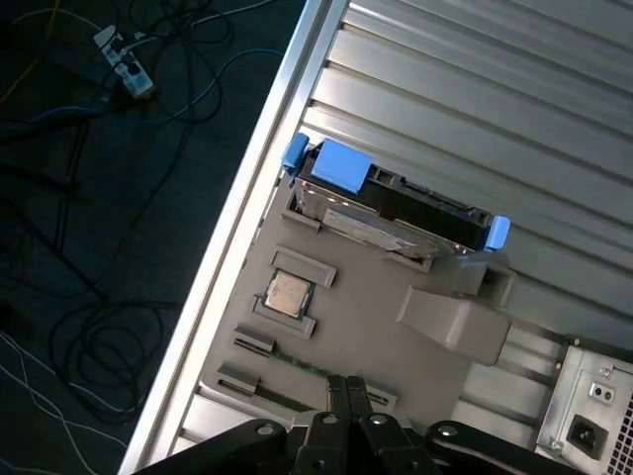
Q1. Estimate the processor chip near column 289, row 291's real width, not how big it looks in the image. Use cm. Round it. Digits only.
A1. 4

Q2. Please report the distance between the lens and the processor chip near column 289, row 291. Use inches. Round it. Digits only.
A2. 13

